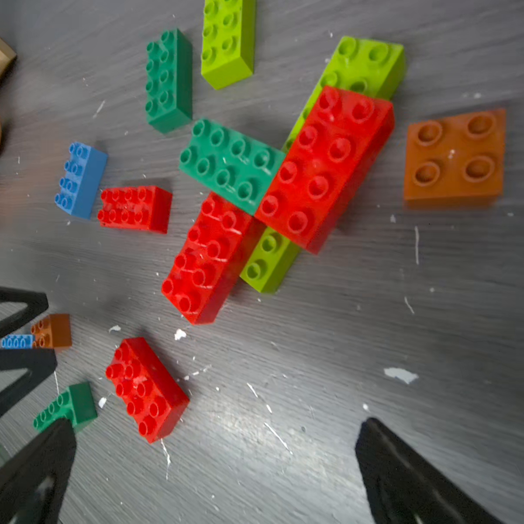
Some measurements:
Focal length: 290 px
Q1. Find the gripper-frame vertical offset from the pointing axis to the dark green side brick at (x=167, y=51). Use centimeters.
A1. 12.3 cm up

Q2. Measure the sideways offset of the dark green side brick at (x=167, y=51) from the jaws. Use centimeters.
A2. 4.3 cm to the left

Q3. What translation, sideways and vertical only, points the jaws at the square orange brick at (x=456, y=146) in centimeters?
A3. 9.4 cm to the right, 7.5 cm up

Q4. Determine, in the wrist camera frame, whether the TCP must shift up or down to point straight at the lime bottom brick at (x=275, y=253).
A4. Up

